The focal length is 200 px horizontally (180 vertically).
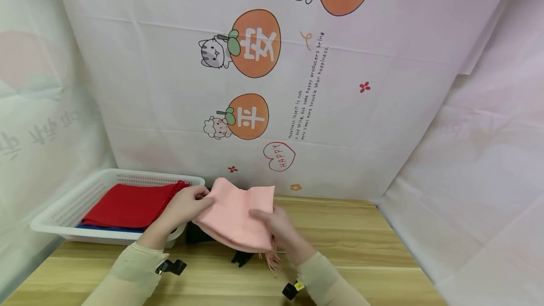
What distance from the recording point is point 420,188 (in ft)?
2.25

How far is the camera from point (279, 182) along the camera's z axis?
776 mm

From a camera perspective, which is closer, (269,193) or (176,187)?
(269,193)

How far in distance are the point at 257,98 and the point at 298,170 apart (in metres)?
0.32

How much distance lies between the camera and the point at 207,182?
0.76 meters

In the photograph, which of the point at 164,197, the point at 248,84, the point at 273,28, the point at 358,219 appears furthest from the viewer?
the point at 358,219

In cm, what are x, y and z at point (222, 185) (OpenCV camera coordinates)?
(-12.9, 10.7, 59.1)

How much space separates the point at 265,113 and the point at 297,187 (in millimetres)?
360

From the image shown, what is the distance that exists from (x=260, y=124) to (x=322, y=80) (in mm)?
224

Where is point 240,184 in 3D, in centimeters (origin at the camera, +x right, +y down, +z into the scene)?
(-9.9, 13.9, 77.8)

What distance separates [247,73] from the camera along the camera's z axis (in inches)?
21.01

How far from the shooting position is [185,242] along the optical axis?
0.58m

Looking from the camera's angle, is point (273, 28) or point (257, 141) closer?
point (273, 28)

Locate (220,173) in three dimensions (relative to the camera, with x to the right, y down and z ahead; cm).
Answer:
(-16.9, 8.5, 73.2)

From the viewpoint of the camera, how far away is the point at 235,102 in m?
0.58

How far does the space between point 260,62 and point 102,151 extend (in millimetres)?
599

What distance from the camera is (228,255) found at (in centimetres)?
55.5

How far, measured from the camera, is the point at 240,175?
2.452ft

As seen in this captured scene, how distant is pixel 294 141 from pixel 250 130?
151mm

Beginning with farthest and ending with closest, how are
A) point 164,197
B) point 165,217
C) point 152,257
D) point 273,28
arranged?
1. point 164,197
2. point 273,28
3. point 165,217
4. point 152,257

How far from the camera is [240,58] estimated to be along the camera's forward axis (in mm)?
509

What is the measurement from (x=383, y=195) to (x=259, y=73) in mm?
717

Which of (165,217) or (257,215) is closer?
(165,217)
